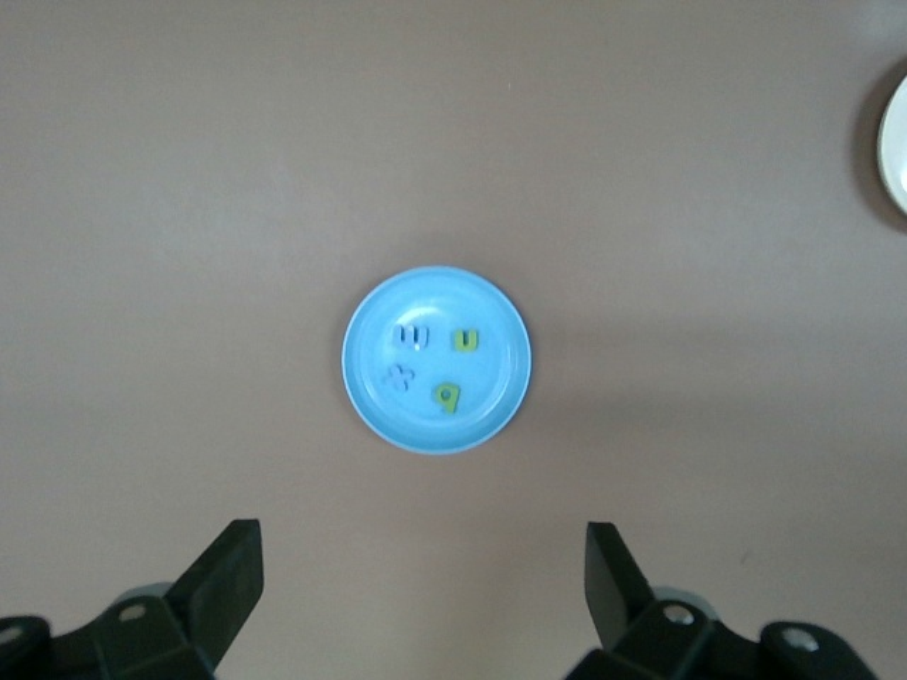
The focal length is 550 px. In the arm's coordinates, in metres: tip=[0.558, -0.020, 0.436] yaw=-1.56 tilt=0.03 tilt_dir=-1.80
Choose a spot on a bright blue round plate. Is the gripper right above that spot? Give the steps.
Bright blue round plate: pixel (435, 343)
Spot straight below the gripper: (437, 364)
Gap right in the image ≈ -0.001 m
Gap up in the image ≈ 0.023 m
Image right, in the arm's axes = (cos(yaw), sin(yaw)) = (cos(-1.56), sin(-1.56)) = (0.011, -1.000)
Image up, in the arm's axes = (-sin(yaw), cos(yaw)) = (1.000, 0.011)
Move = gap right × image right + gap up × image up = -0.001 × (0.011, -1.000) + 0.023 × (1.000, 0.011) = (0.023, 0.001) m
Goal = tip + move = (0.558, -0.020) + (0.023, 0.001) = (0.581, -0.019) m
Distance to move = √(0.023² + 0.001²) = 0.023 m
Lined up (within 0.02 m)? 0.023 ≥ 0.02, so no
